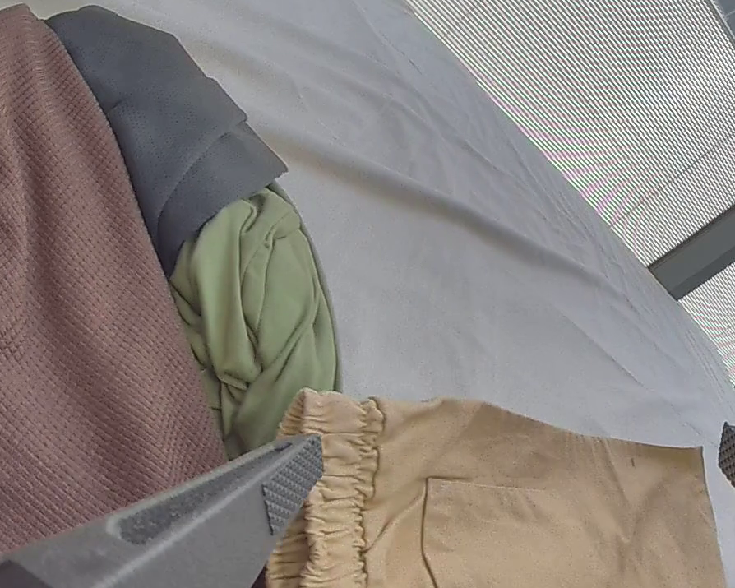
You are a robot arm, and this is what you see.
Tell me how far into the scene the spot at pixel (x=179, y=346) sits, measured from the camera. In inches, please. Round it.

That's 7 inches.

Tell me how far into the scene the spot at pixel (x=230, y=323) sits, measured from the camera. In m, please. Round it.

That's 0.18 meters.

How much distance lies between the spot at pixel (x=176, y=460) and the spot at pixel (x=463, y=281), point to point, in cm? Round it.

About 29 centimeters apart.

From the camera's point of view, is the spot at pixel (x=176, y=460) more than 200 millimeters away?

No.

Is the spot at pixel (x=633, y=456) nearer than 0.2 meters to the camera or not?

No.

